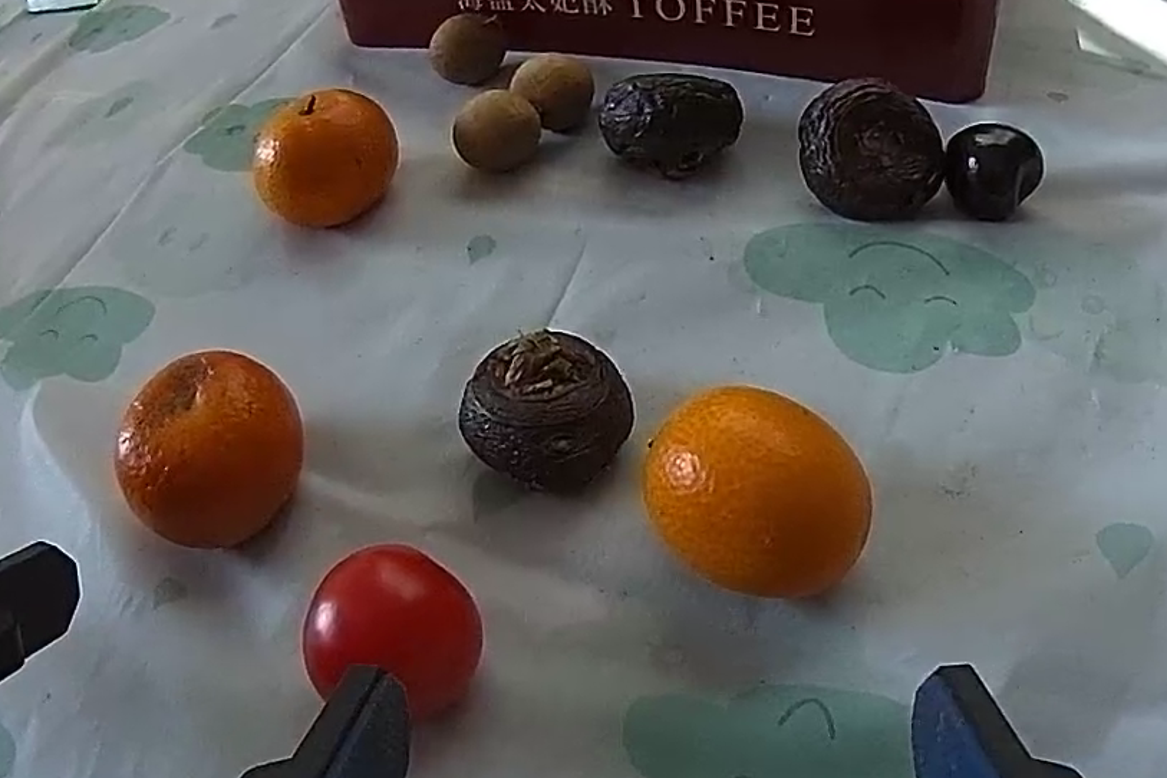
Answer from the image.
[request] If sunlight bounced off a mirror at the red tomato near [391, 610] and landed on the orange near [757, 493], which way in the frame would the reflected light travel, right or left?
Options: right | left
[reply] right
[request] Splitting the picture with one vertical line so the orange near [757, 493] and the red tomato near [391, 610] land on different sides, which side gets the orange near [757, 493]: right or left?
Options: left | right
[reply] right
